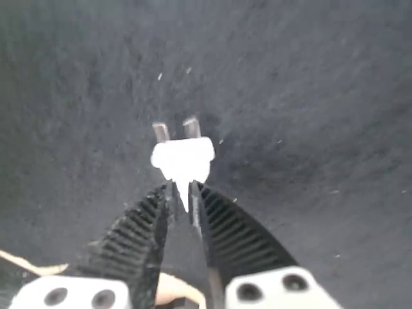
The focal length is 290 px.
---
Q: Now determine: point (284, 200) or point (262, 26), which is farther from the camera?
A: Point (284, 200).
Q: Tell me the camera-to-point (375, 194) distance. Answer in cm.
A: Around 13.4 cm.
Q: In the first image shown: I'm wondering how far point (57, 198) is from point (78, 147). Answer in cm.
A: Around 3.5 cm.
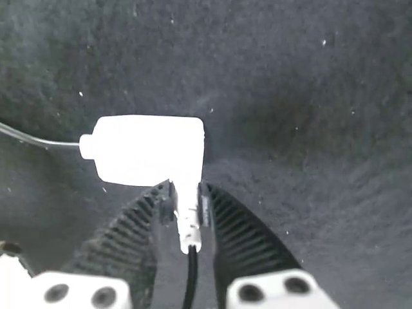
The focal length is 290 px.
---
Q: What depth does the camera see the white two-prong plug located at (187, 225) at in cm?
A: Around 12.7 cm.
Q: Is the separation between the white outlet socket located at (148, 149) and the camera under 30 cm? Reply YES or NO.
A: YES.
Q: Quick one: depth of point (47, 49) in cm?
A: Around 12.0 cm.
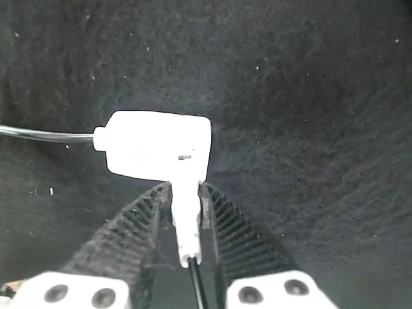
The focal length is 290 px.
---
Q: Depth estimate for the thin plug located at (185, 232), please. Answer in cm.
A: Around 11.7 cm.
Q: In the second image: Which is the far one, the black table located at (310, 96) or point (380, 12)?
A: The black table located at (310, 96).
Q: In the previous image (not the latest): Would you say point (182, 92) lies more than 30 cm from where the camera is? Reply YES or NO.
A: NO.
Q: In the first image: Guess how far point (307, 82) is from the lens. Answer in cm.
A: Around 11.0 cm.
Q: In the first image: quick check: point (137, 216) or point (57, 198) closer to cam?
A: Point (137, 216).
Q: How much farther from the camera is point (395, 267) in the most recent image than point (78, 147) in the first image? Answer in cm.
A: 8.0 cm.
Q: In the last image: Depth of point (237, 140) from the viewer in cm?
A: Around 15.1 cm.
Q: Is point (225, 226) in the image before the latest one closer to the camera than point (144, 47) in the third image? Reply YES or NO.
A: YES.
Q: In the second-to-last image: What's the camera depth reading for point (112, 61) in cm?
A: Around 12.2 cm.
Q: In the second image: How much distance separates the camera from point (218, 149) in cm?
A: Around 14.7 cm.
